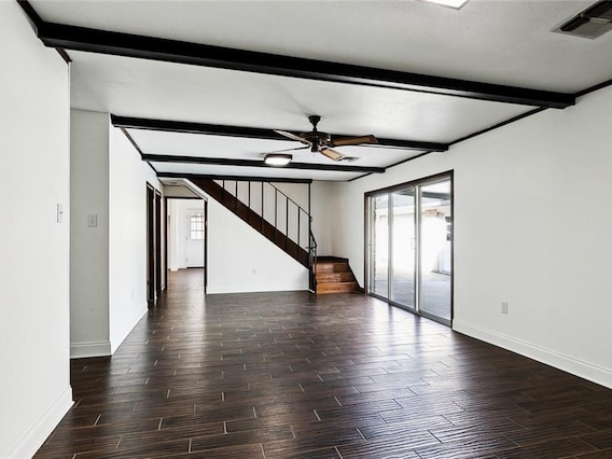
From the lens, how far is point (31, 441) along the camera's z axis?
90.4 inches

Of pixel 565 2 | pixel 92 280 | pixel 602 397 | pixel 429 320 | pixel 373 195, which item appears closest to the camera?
pixel 565 2

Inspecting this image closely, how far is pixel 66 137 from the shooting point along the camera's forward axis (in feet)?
9.63

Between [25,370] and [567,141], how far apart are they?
4561mm

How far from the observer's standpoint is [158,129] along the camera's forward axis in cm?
455

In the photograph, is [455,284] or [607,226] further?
[455,284]

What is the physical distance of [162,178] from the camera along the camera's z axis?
335 inches

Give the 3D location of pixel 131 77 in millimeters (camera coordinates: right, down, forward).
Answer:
(-1411, -1240, 3274)

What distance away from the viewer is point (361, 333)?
508 centimetres

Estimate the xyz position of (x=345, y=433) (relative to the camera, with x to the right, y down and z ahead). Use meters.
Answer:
(0.25, 1.31, 2.53)

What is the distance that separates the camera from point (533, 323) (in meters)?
4.02

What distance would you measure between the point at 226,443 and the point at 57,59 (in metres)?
2.77

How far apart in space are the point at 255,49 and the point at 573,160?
300 centimetres

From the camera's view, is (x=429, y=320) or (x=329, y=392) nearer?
(x=329, y=392)

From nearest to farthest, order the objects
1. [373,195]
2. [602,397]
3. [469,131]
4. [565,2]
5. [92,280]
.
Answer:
[565,2] < [602,397] < [92,280] < [469,131] < [373,195]

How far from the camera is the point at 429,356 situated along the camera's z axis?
412 cm

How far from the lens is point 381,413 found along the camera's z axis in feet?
9.22

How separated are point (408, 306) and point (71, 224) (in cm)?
508

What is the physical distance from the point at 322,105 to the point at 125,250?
2.98 meters

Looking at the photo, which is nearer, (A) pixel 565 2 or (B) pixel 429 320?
(A) pixel 565 2

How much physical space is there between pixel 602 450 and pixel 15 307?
341cm

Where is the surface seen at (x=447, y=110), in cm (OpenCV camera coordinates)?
(148, -124, 409)

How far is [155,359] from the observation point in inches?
160
